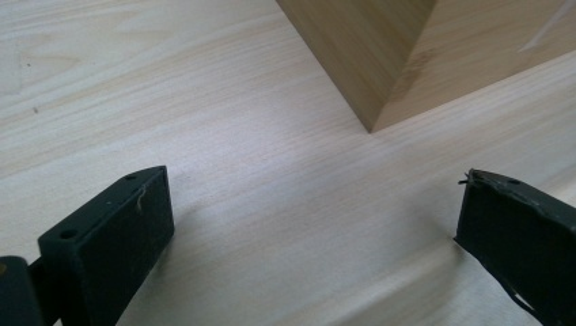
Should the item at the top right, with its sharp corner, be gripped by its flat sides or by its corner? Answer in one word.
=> Sides
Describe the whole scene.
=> A pale surface with a wood grain fills most of the view. A tan, wood-look item with a sharp corner comes in from the top right, and dark gripper fingers show at the lower left and right.
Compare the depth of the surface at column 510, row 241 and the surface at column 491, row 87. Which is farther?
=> the surface at column 491, row 87
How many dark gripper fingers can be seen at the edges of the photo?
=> Two
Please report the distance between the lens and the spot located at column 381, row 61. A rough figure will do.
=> approximately 0.09 meters
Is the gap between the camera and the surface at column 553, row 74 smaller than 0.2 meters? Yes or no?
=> yes
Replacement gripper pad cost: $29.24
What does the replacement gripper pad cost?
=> $29.24
